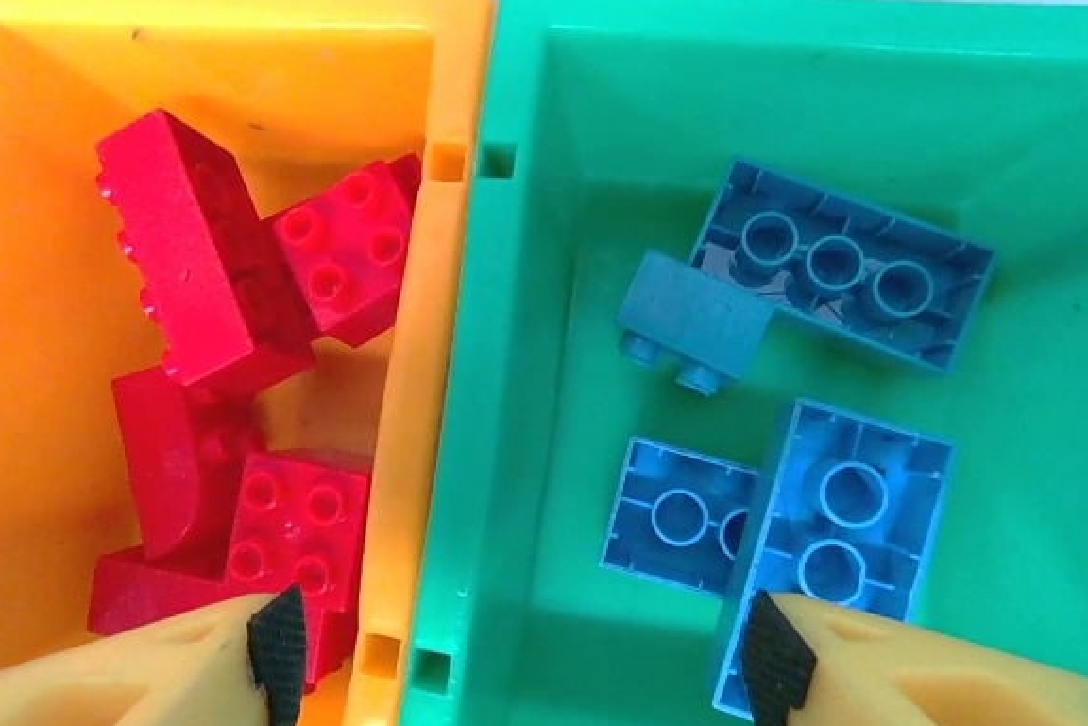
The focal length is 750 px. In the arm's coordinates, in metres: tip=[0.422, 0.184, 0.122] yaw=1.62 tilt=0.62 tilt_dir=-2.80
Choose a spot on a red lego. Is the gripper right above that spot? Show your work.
Red lego: pixel (221, 295)
Going straight down, the gripper lands at: (592, 546)
Gap right in the picture ≈ -0.076 m
Gap up in the picture ≈ 0.056 m
Picture right, in the arm's axes = (cos(yaw), sin(yaw)) = (cos(1.62), sin(1.62)) = (-0.049, 0.999)
Picture up, in the arm's axes = (-sin(yaw), cos(yaw)) = (-0.999, -0.049)
Move = gap right × picture right + gap up × picture up = -0.076 × (-0.049, 0.999) + 0.056 × (-0.999, -0.049) = (-0.052, -0.079) m
New position = tip + move = (0.422, 0.184) + (-0.052, -0.079) = (0.370, 0.105) m
Length of the move = √((-0.052)² + (-0.079)²) = 0.095 m
Lined up (within 0.02 m)? 0.095 ≥ 0.02, so no
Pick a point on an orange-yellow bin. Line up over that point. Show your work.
Orange-yellow bin: pixel (314, 82)
Going straight down, the gripper lands at: (592, 546)
Gap right in the picture ≈ -0.056 m
Gap up in the picture ≈ 0.104 m
Picture right, in the arm's axes = (cos(yaw), sin(yaw)) = (cos(1.62), sin(1.62)) = (-0.049, 0.999)
Picture up, in the arm's axes = (-sin(yaw), cos(yaw)) = (-0.999, -0.049)
Move = gap right × picture right + gap up × picture up = -0.056 × (-0.049, 0.999) + 0.104 × (-0.999, -0.049) = (-0.101, -0.061) m
New position = tip + move = (0.422, 0.184) + (-0.101, -0.061) = (0.321, 0.123) m
Length of the move = √((-0.101)² + (-0.061)²) = 0.118 m
Lined up before moving (within 0.02 m)? 0.118 ≥ 0.02, so no
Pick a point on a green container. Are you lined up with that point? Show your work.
Green container: pixel (964, 116)
Going straight down, the gripper lands at: (592, 546)
Gap right in the picture ≈ 0.077 m
Gap up in the picture ≈ 0.086 m
Picture right, in the arm's axes = (cos(yaw), sin(yaw)) = (cos(1.62), sin(1.62)) = (-0.049, 0.999)
Picture up, in the arm's axes = (-sin(yaw), cos(yaw)) = (-0.999, -0.049)
Move = gap right × picture right + gap up × picture up = 0.077 × (-0.049, 0.999) + 0.086 × (-0.999, -0.049) = (-0.090, 0.073) m
New position = tip + move = (0.422, 0.184) + (-0.090, 0.073) = (0.332, 0.257) m
Length of the move = √((-0.090)² + 0.073²) = 0.116 m
Lined up (within 0.02 m)? 0.116 ≥ 0.02, so no
